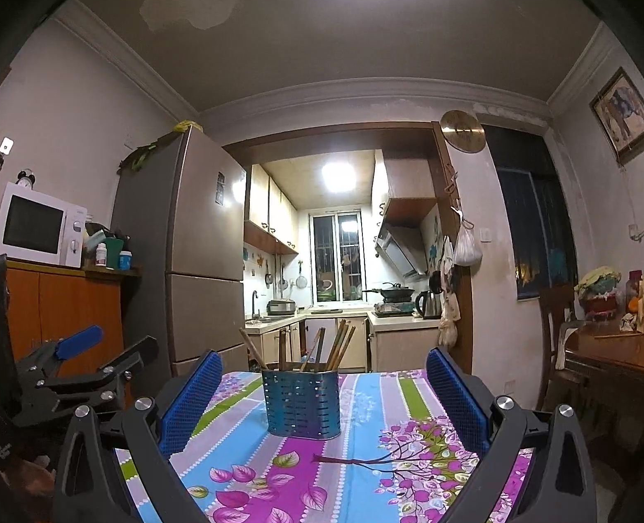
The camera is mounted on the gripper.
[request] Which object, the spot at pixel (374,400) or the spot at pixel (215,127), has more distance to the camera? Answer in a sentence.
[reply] The more distant is the spot at pixel (215,127).
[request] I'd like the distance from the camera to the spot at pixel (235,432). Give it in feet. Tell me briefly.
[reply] Depth: 1.3 ft.
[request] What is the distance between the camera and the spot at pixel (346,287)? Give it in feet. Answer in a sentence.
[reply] It's roughly 12.2 ft from the lens.
